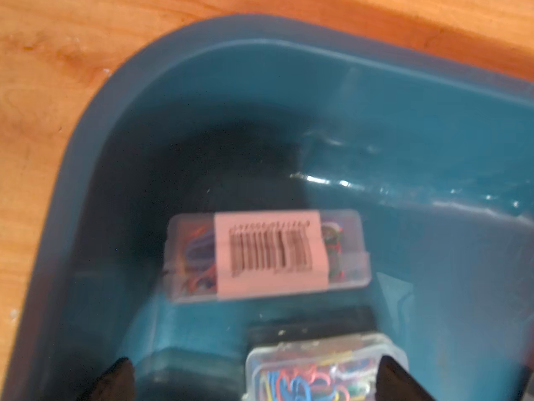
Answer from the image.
Prompt: Before grasping the dark teal plastic tray at 493,175, does the gripper need to go left?
Response: No

Prompt: How far must the end effector travel sideways and vertically to aim directly at the barcode at 273,248 (centimeters)?
Response: 1 to the right; 4 up

Prompt: Along the tool's pointing axis, how far past the tip is the dark teal plastic tray at 493,175 (centimeters)? Number only.
Response: 6

